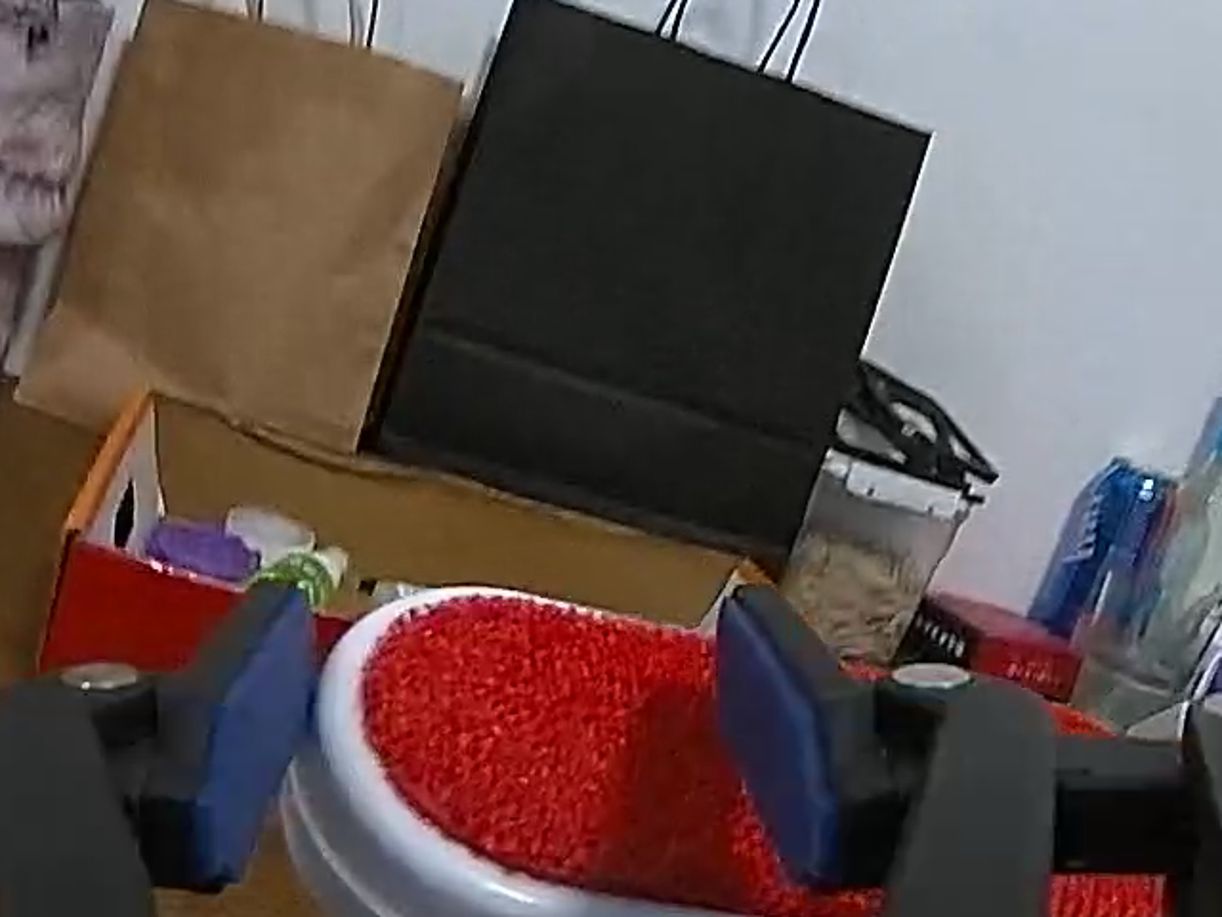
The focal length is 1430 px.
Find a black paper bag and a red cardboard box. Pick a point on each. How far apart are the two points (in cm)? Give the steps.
Black paper bag: at (665, 237), depth ≈ 81.1 cm
Red cardboard box: at (367, 512), depth ≈ 71.7 cm
Difference across the image ≈ 21.3 cm
Depth difference = 81.1 − 71.7 = 9.4 cm
Total distance = √(difference across the image² + depth difference²) = √(21.3² + 9.4²) = 23.3 cm
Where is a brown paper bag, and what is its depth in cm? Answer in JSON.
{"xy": [262, 176], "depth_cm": 83.3}
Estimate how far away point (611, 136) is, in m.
0.81
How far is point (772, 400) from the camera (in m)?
0.82
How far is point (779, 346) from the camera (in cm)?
82.0
